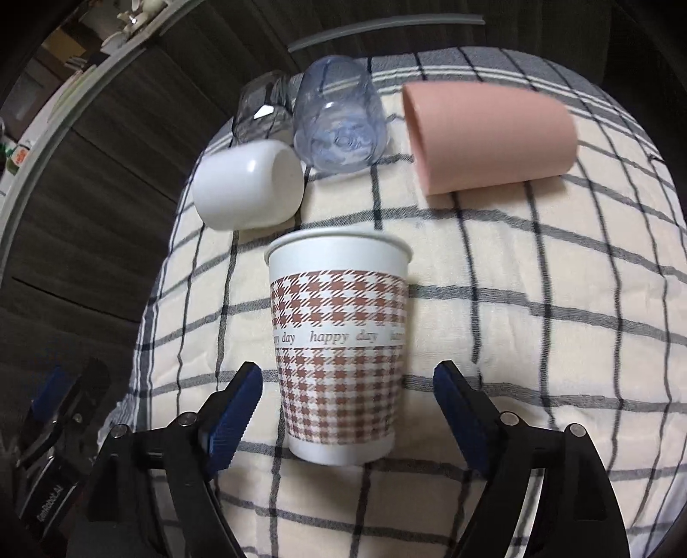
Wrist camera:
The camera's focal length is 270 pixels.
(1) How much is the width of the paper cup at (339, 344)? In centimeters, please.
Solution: It measures about 5.7 cm.
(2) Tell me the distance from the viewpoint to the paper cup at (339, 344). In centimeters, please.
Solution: About 9.9 cm.
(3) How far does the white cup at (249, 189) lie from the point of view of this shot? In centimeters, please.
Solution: Around 15.0 cm.
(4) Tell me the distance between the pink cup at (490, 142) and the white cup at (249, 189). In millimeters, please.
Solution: Approximately 143 mm.
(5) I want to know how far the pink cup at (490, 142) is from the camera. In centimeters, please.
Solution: It's about 10.5 cm away.
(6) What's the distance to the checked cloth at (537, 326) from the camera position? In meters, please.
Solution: Approximately 0.119 m.
